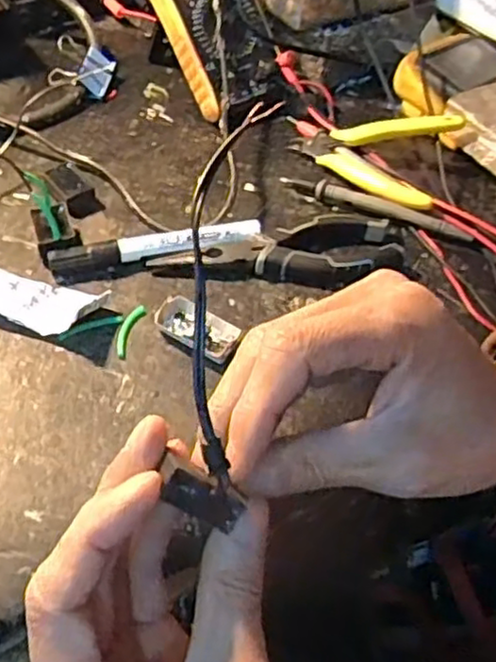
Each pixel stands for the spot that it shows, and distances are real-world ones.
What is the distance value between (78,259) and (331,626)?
51.1 centimetres

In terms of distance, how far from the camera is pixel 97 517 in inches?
8.59

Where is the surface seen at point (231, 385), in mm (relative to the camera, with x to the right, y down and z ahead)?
(-7, 19, 258)

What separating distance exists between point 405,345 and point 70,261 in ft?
0.80

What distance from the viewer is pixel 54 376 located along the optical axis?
0.38m

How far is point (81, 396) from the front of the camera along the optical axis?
1.228ft

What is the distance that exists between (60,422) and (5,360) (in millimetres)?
53

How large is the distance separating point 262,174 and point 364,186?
0.08m

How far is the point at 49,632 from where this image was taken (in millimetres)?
211

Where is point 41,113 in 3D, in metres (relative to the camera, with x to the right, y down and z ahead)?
(-0.168, -0.176, 0.534)

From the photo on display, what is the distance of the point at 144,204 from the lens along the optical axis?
0.48 metres

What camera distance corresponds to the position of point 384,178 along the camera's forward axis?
500 mm

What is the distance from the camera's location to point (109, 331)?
40.4 centimetres

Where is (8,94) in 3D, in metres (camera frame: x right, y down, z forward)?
(-0.205, -0.202, 0.561)

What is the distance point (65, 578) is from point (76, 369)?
0.604 feet

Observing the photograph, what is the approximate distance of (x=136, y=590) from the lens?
26.7 centimetres

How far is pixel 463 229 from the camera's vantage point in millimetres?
477

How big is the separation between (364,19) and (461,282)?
0.886ft
